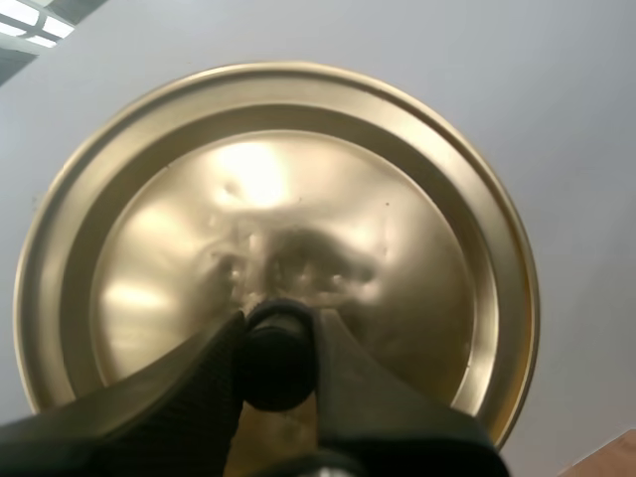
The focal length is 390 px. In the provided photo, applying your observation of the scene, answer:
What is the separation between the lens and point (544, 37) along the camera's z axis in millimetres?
352

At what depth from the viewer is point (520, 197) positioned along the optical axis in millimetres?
400

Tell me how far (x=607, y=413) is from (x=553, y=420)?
0.278ft

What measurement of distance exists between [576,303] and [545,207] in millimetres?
142

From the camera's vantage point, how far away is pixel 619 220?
1.419 ft

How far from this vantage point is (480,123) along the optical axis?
36.8cm

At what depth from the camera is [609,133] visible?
0.394 meters

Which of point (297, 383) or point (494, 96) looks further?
point (494, 96)

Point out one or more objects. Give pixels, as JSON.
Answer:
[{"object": "shiny gold metal lid", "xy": [277, 189]}]

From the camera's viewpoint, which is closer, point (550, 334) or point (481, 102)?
point (481, 102)

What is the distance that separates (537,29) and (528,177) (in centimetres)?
13.7

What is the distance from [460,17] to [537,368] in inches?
16.41

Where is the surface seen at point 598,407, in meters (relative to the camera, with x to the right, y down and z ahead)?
(0.377, 0.235, 0.527)

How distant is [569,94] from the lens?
37.3 centimetres

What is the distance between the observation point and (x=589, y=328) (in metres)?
0.477

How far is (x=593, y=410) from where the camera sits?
0.527 metres

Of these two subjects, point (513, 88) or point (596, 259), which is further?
point (596, 259)

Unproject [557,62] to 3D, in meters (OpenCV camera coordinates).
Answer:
(0.220, -0.166, 0.361)
